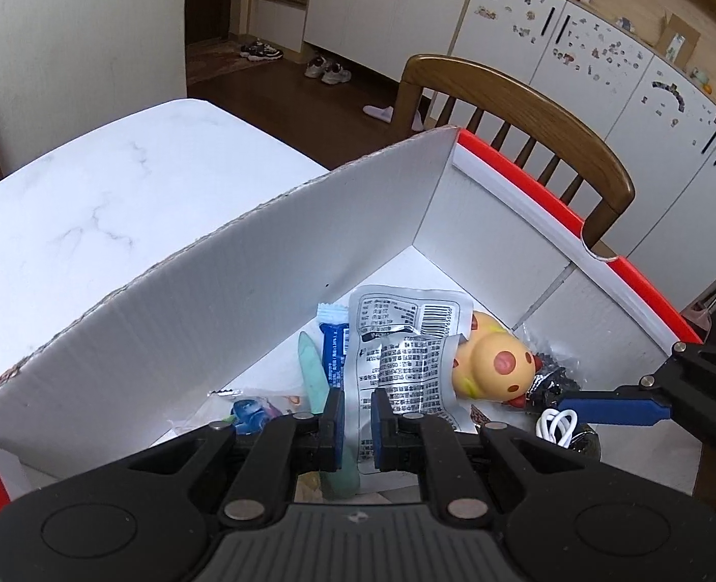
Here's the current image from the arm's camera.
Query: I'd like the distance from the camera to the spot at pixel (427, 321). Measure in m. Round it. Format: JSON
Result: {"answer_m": 0.20}
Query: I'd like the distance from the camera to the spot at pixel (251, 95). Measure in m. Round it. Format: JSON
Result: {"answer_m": 1.88}
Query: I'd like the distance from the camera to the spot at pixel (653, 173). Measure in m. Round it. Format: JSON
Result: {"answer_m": 1.19}
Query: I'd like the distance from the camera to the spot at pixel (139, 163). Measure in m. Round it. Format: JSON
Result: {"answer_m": 0.30}
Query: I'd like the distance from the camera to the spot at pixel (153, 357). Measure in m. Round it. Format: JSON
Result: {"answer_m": 0.13}
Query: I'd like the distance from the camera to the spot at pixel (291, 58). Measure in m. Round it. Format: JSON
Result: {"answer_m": 2.21}
